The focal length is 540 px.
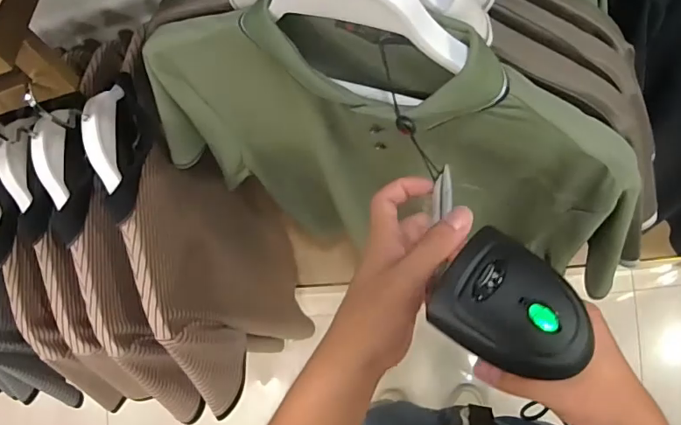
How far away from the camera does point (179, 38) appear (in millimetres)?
426

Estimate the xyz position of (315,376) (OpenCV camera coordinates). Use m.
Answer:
(-0.018, 0.108, 0.343)

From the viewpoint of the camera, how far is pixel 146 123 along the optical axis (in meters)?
0.597

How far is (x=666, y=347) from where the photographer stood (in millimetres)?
1330

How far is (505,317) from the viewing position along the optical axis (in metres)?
0.260

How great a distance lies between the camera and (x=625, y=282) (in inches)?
53.47

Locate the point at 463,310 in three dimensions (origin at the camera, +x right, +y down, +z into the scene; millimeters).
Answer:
(63, 50, 268)

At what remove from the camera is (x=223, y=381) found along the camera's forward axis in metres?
0.694

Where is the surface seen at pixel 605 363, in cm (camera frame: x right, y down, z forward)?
(15.6, 8.9, 28.1)

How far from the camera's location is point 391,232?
366 millimetres

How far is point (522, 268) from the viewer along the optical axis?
0.877 ft

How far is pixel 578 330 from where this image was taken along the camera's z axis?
25.5 cm
